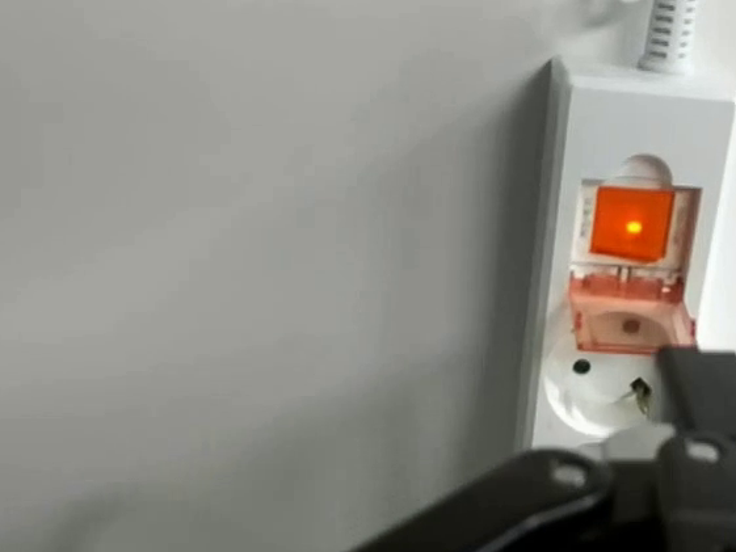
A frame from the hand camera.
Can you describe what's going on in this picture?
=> A white power strip lies along the right side of a plain, pale grey surface, with an orange-red switch glowing near its top. Below the switch is a round socket partly covered by a hinged see-through reddish flap. Dark gripper fingers reach in from the bottom right corner.
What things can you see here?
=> I can see a white power strip with a lit orange switch, a clear reddish flap, a round socket, part of a white cord, a plain grey surface and black gripper fingers.
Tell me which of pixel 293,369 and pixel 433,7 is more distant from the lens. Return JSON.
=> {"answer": "pixel 293,369"}
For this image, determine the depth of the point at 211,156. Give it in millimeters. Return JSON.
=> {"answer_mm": 299}
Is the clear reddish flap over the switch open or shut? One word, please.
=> Open
